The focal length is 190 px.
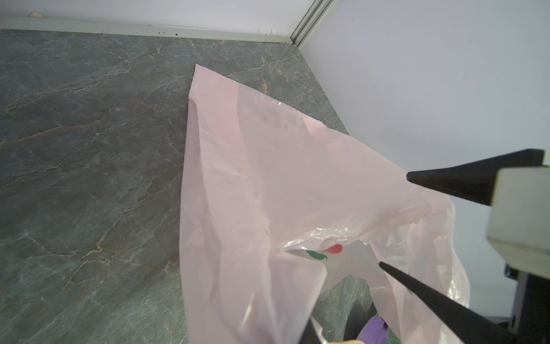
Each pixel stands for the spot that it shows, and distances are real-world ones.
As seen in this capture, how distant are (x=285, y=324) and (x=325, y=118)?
20.56 inches

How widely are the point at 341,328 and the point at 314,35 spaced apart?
2.200 ft

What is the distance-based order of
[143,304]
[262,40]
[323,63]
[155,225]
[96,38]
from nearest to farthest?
[143,304]
[155,225]
[96,38]
[262,40]
[323,63]

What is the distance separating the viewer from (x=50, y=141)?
202mm

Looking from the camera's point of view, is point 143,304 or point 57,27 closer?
point 143,304

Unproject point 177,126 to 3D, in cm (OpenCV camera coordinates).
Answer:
(-14.6, -6.0, 28.6)

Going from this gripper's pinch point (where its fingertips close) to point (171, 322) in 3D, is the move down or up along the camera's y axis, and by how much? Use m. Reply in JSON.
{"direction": "down", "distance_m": 0.103}

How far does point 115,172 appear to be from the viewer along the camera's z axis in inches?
8.82

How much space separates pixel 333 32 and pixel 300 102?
0.229 m

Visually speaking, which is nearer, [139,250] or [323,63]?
[139,250]

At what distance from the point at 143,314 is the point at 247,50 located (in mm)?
470

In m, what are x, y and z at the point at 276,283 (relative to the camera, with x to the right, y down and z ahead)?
(0.000, 0.044, 0.080)

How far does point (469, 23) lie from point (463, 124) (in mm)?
201

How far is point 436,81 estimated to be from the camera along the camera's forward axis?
0.462 meters

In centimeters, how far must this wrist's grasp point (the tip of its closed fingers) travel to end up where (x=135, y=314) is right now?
19.1

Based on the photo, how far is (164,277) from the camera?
0.216m

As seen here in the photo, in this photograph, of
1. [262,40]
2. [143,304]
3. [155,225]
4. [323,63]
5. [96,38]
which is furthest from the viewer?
[323,63]

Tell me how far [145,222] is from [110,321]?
88 mm

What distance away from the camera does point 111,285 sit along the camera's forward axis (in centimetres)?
19.0

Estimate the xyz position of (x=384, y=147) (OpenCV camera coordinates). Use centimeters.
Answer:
(31.7, -6.1, 56.5)

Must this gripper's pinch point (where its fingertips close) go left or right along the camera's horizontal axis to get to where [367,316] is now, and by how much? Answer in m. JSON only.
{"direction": "right", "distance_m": 0.173}

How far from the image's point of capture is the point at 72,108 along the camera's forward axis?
22.2cm

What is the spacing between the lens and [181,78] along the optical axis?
0.318 meters

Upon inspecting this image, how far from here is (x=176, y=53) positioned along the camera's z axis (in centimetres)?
33.1

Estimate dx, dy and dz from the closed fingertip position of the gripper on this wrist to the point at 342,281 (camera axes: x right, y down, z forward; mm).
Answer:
(124, 145, 265)

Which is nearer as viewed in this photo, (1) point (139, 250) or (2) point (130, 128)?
(1) point (139, 250)

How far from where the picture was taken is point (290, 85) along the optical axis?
495 millimetres
